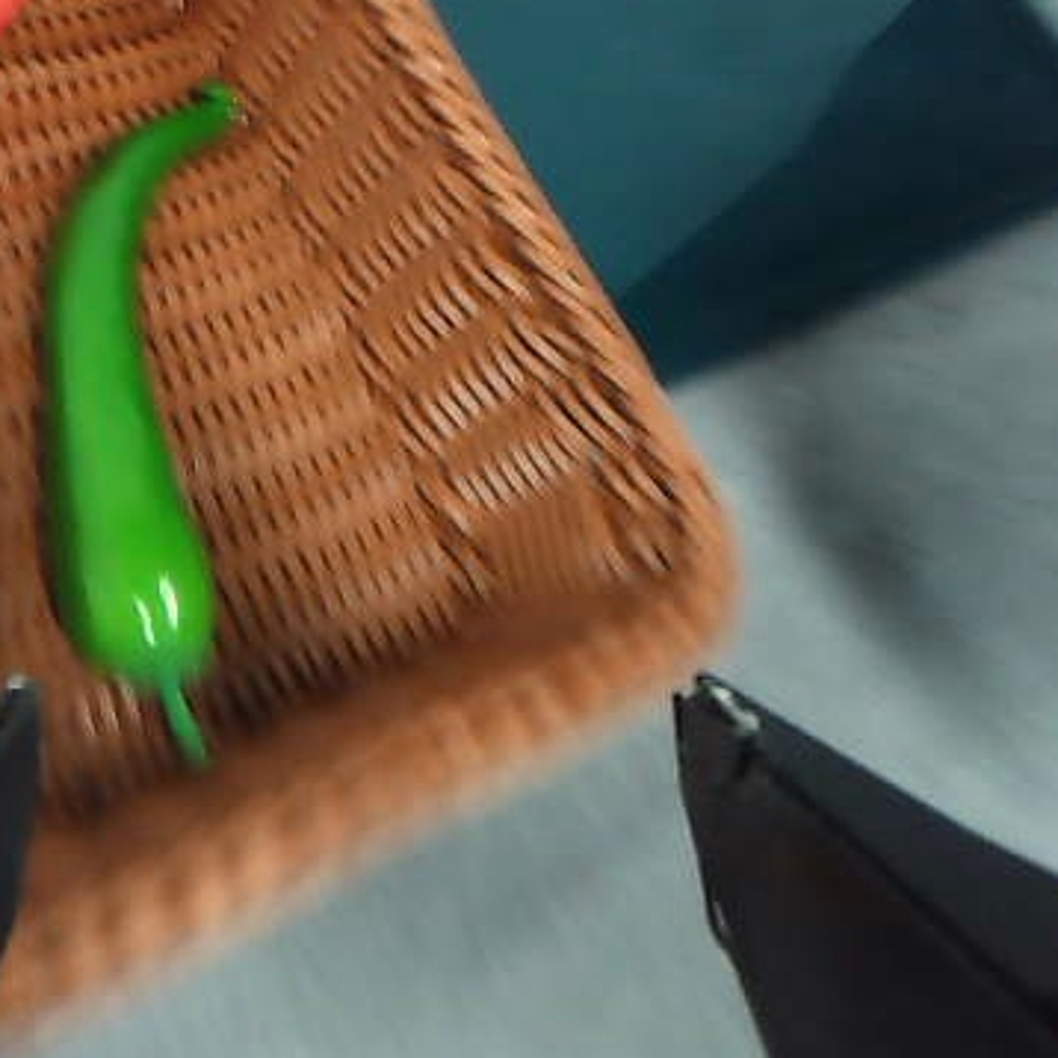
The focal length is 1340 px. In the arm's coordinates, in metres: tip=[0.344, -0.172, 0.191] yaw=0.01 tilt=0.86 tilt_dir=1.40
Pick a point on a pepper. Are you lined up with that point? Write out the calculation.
Pepper: at (137, 592)
Where the gripper would land if it went straight down: (233, 908)
Offset right in the picture ≈ -0.020 m
Offset up in the picture ≈ 0.063 m
Picture right, in the arm's axes = (cos(yaw), sin(yaw)) = (cos(0.01), sin(0.01)) = (1.000, 0.010)
Picture up, in the arm's axes = (-sin(yaw), cos(yaw)) = (-0.010, 1.000)
Move = offset right × picture right + offset up × picture up = -0.020 × (1.000, 0.010) + 0.063 × (-0.010, 1.000) = (-0.021, 0.063) m
New position = tip + move = (0.344, -0.172) + (-0.021, 0.063) = (0.323, -0.109) m
Distance to move = √((-0.021)² + 0.063²) = 0.066 m
Lined up (within 0.02 m)? 0.066 ≥ 0.02, so no
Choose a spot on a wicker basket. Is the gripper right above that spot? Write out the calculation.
Wicker basket: at (450, 489)
Where the gripper would land if it went straight down: (233, 908)
Offset right in the picture ≈ 0.053 m
Offset up in the picture ≈ 0.103 m
Picture right, in the arm's axes = (cos(yaw), sin(yaw)) = (cos(0.01), sin(0.01)) = (1.000, 0.010)
Picture up, in the arm's axes = (-sin(yaw), cos(yaw)) = (-0.010, 1.000)
Move = offset right × picture right + offset up × picture up = 0.053 × (1.000, 0.010) + 0.103 × (-0.010, 1.000) = (0.052, 0.104) m
New position = tip + move = (0.344, -0.172) + (0.052, 0.104) = (0.396, -0.068) m
Distance to move = √(0.052² + 0.104²) = 0.116 m
Lined up (within 0.02 m)? 0.116 ≥ 0.02, so no
